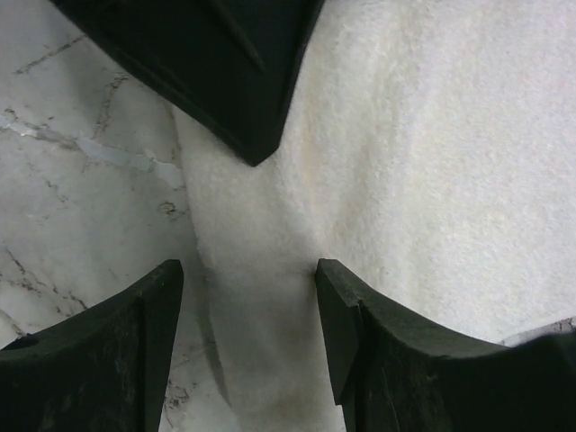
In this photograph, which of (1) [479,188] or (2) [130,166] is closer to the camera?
(2) [130,166]

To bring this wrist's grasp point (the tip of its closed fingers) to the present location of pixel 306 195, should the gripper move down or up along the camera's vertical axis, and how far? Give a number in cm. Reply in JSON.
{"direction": "up", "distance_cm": 2.7}

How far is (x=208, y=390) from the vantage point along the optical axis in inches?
6.46

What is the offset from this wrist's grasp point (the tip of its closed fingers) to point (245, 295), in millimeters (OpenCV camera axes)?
(-2, 11, 0)

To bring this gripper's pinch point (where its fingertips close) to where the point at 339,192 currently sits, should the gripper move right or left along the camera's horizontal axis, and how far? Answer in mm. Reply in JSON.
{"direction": "right", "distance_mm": 33}

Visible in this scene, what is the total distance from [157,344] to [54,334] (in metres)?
0.04

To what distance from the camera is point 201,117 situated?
11.0cm

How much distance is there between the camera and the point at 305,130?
0.458 ft

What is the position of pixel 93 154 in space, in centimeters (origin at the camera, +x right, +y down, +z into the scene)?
(-7.0, -2.2, 13.6)

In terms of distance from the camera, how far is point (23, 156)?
0.425 feet

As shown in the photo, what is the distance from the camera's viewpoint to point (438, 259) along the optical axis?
165 millimetres

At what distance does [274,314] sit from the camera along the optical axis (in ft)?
0.50

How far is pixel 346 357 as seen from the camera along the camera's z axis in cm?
10.2

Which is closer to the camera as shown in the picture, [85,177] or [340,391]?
[340,391]

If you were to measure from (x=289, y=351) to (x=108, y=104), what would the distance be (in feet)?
0.38

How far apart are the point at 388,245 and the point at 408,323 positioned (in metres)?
0.07

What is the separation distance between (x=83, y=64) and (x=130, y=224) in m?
0.06

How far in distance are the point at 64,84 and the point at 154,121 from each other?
32 millimetres

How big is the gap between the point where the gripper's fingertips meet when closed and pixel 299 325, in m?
0.03

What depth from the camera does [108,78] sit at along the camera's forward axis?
13.3cm

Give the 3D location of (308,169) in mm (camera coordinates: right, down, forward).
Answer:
(7, -17, 143)

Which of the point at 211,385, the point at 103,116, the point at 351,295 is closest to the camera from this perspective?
the point at 351,295

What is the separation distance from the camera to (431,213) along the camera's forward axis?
16.0 centimetres

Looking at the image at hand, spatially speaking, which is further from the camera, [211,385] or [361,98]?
[211,385]

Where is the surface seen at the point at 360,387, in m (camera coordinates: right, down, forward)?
(0.016, 0.038, 0.088)

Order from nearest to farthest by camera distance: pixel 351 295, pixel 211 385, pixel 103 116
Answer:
1. pixel 351 295
2. pixel 103 116
3. pixel 211 385
